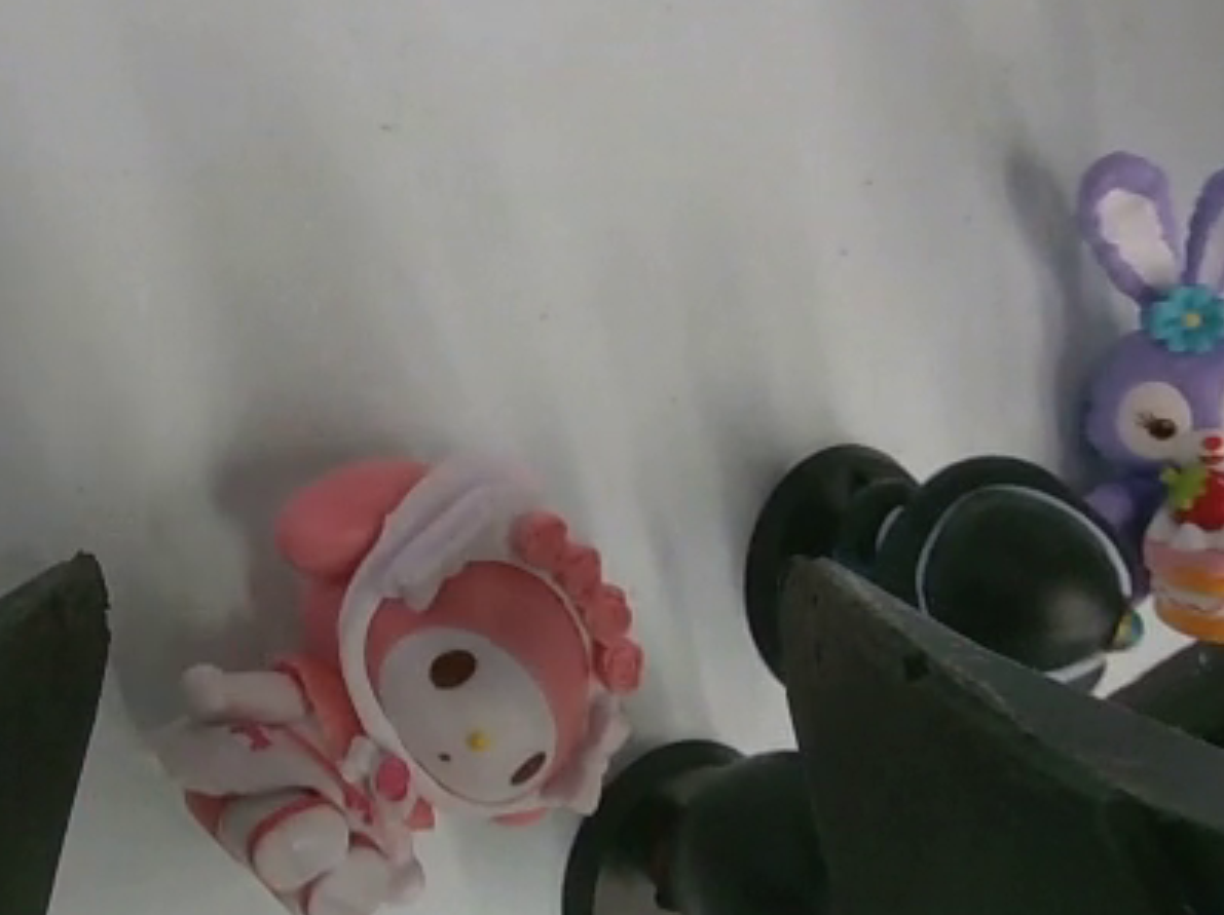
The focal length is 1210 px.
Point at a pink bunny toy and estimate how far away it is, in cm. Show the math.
Pixel: (464, 666)
Edges: (243, 860), (565, 525)
Apparent span = sqrt((565 - 243)**2 + (860 - 525)**2) = 465 px
Physical span ~ 5.5 cm
Depth = focal length * physical span / apparent span = 1210 * 5.5 / 465 = 14.3 cm
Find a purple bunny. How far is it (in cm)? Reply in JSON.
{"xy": [1191, 389], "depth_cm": 22.4}
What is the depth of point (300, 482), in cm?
17.1
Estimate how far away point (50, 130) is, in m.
0.15
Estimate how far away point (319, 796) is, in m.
0.14
